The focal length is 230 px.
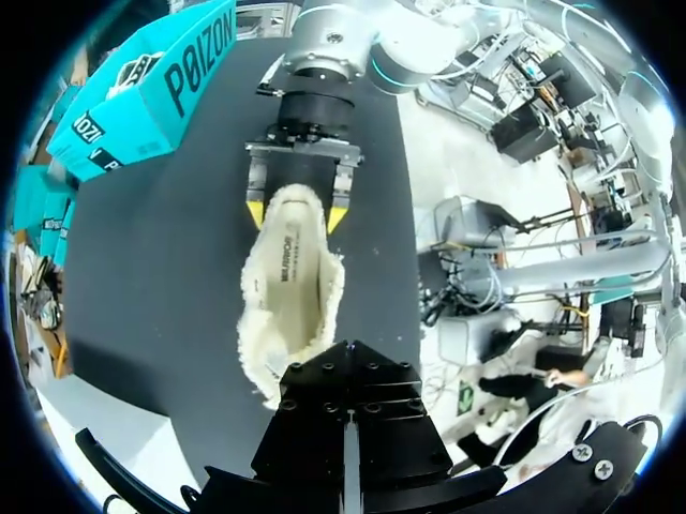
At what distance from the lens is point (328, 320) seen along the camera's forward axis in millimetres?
189

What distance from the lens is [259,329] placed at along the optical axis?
16.9 cm

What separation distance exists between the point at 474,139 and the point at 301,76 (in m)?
1.888

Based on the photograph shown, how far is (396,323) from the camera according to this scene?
0.304m

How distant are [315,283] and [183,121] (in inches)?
13.71

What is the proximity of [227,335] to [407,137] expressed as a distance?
57.29 inches

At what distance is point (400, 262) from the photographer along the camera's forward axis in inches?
12.52

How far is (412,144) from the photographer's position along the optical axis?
1261 mm

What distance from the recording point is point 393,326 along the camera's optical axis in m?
0.303

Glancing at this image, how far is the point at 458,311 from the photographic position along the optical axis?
3.374 ft

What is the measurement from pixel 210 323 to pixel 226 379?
0.076 m

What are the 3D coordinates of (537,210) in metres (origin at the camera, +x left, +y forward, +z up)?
(-1.846, 1.611, 0.522)

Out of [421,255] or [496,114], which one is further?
[496,114]

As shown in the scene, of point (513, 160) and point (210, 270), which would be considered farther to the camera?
point (513, 160)

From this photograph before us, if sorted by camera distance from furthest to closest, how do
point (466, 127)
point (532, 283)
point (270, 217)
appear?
point (466, 127), point (532, 283), point (270, 217)

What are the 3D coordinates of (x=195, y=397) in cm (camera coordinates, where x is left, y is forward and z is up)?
(21.0, 21.6, -18.4)

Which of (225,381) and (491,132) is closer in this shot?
(225,381)

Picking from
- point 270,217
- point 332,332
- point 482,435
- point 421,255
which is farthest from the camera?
point 482,435

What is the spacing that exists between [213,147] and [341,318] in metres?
0.318

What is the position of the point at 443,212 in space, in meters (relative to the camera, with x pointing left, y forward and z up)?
(-0.456, 1.018, 0.248)

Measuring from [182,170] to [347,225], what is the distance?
269mm

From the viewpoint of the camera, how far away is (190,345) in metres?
0.228

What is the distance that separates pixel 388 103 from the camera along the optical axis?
36.5cm
